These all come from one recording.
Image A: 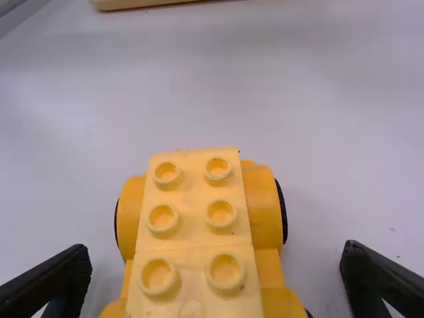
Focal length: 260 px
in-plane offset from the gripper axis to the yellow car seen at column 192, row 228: 1 cm to the left; 3 cm up
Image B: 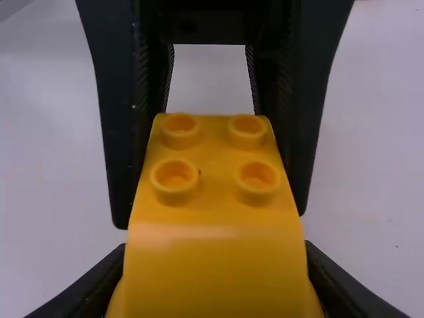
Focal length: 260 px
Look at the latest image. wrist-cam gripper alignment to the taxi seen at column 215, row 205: 0 cm to the right; 4 cm up
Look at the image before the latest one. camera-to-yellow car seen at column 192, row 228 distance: 7 cm
